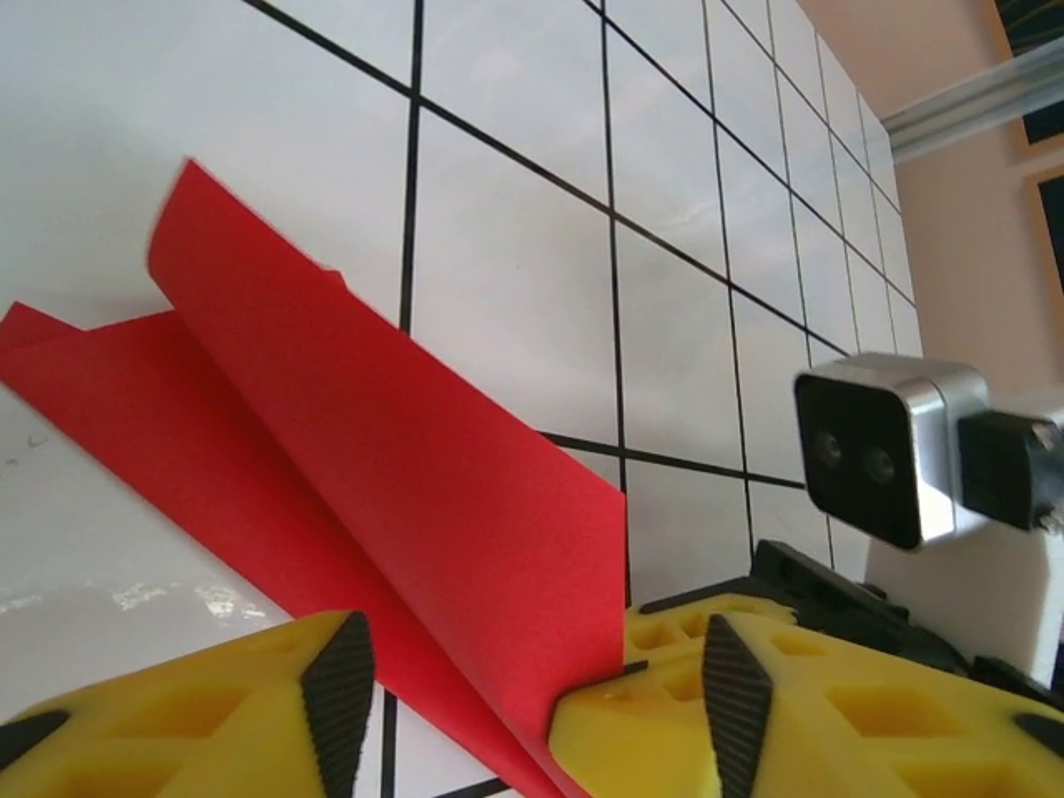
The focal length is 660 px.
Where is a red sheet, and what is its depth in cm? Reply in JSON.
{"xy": [489, 582], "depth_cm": 13.2}
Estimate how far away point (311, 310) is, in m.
0.121
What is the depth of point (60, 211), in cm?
12.8
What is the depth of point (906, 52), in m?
0.624
